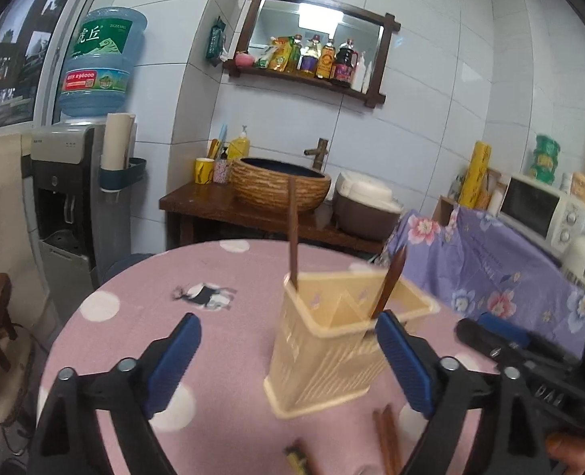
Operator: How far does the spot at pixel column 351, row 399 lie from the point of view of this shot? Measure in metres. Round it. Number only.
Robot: 0.26
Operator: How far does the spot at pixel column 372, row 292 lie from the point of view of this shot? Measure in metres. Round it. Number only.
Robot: 0.26
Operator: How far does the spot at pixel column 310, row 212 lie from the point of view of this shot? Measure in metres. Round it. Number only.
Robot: 0.92
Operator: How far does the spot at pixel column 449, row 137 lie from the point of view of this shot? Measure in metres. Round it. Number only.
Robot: 1.09
